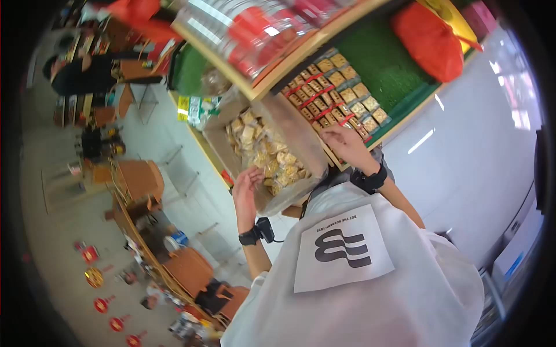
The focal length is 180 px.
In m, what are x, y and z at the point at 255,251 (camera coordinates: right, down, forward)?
(-0.059, 0.220, 0.443)

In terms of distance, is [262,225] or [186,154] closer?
[262,225]

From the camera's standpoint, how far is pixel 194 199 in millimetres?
2005

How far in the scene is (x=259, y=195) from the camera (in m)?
0.760

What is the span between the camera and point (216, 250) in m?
2.087

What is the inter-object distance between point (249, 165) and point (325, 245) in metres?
0.569

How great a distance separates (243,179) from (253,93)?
212mm

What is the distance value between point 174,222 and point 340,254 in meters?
2.640

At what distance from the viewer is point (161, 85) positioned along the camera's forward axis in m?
1.850

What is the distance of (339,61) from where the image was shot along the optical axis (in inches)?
23.31

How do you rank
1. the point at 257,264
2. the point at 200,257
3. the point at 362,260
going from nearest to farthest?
the point at 362,260 → the point at 257,264 → the point at 200,257

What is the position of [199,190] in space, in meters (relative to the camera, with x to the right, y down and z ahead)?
(-0.905, 0.238, 1.932)

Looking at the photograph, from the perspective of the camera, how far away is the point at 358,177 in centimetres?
39.6

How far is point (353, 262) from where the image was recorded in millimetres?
233

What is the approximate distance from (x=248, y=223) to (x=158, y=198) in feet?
5.690

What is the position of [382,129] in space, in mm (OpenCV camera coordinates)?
(440, -171, 638)

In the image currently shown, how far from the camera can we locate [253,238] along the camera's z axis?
441 mm

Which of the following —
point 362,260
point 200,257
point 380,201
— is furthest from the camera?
point 200,257

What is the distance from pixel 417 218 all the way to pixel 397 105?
0.515 meters

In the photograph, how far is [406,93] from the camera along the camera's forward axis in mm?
577

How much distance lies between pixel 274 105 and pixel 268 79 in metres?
0.297

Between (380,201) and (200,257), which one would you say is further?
(200,257)

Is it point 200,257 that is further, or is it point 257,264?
point 200,257
